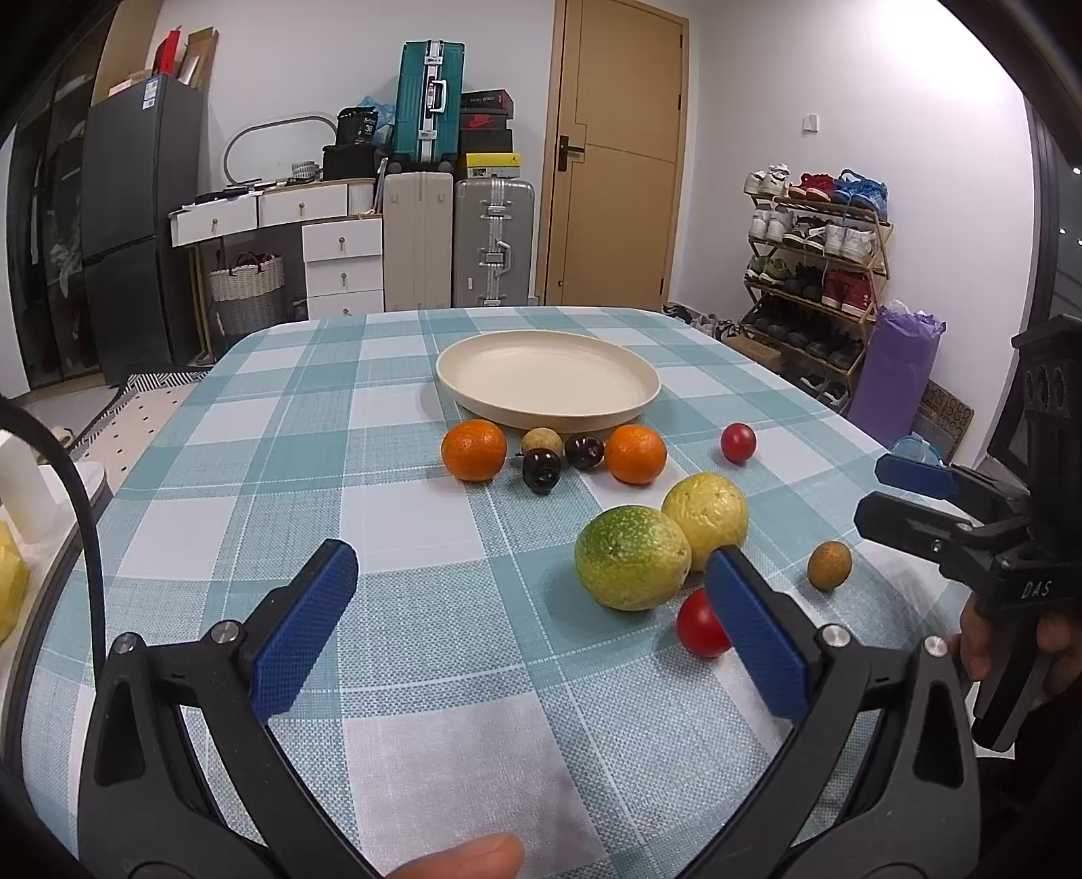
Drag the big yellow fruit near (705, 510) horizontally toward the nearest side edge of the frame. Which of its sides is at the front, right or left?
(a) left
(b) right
b
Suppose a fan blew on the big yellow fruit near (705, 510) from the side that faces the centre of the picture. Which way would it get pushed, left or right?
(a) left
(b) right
b
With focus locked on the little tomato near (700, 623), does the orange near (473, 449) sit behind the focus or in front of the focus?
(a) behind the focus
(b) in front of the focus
a
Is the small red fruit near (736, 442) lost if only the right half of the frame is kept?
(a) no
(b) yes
a
